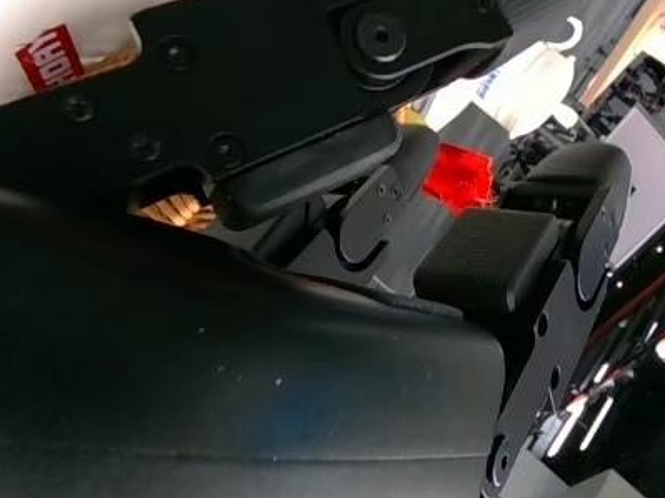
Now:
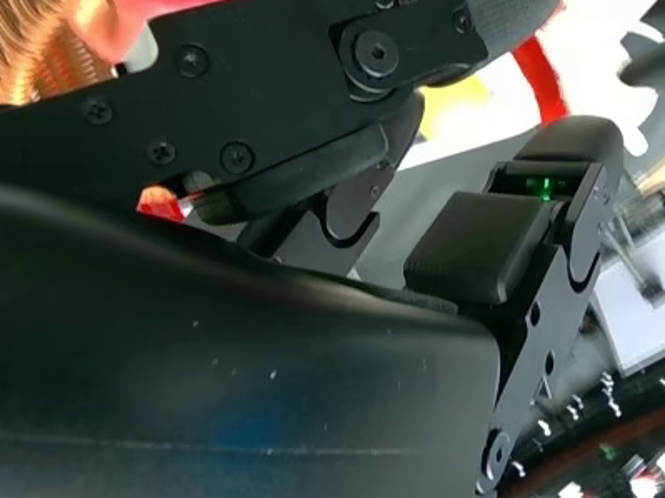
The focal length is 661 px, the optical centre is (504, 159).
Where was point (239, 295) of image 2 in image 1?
on the gripper
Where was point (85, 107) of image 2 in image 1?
on the gripper
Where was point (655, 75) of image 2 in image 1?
moved
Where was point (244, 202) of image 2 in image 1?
on the gripper
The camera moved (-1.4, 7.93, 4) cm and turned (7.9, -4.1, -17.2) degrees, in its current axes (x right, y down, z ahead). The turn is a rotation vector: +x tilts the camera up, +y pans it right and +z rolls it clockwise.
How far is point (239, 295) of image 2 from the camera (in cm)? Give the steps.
Match in image 1: it moves with the camera, so can't triangulate
Estimated depth ≈ 6.2 cm
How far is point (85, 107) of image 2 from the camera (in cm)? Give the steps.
Match in image 1: it moves with the camera, so can't triangulate
Estimated depth ≈ 6.5 cm
